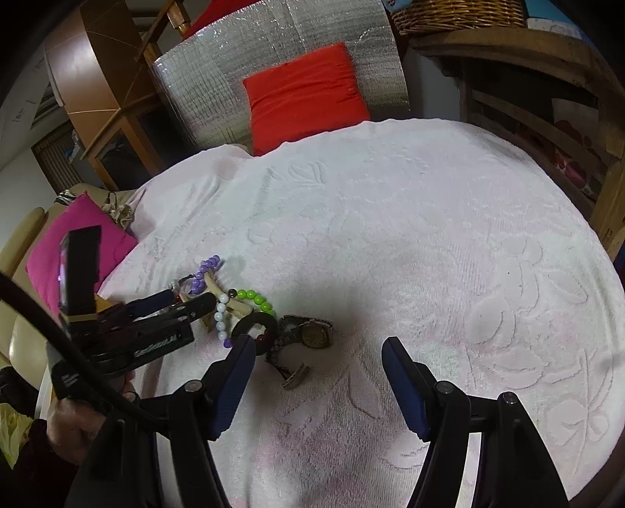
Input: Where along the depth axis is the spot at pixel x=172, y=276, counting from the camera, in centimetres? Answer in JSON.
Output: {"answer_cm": 34.3}
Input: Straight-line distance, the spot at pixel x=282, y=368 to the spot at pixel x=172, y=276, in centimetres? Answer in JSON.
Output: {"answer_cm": 27.4}
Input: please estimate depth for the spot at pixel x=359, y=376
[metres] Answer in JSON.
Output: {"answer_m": 0.167}
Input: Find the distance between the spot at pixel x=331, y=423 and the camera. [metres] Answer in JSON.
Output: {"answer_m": 0.151}
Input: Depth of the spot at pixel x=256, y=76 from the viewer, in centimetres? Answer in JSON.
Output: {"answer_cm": 66.0}
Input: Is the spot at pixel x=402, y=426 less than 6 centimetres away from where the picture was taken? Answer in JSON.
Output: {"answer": false}
